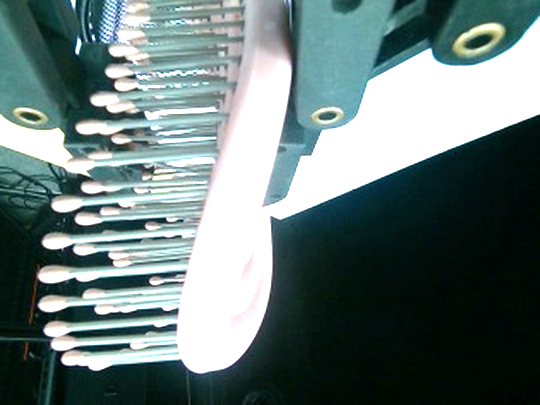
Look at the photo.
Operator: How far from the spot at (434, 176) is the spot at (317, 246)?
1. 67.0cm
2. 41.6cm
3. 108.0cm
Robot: 2
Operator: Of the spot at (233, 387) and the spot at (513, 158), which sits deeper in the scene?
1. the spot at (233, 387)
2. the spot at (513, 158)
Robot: 1
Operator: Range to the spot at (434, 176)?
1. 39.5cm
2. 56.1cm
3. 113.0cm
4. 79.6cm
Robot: 3
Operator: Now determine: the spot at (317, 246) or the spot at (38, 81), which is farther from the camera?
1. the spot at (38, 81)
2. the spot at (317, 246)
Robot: 2
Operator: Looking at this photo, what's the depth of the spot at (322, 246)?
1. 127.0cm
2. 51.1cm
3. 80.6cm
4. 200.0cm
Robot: 1
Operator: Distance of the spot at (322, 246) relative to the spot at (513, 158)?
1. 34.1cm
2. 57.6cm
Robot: 2
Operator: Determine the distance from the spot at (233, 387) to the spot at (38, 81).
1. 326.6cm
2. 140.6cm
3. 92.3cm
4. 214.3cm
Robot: 2
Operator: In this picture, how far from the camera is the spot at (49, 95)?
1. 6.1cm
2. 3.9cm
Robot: 1
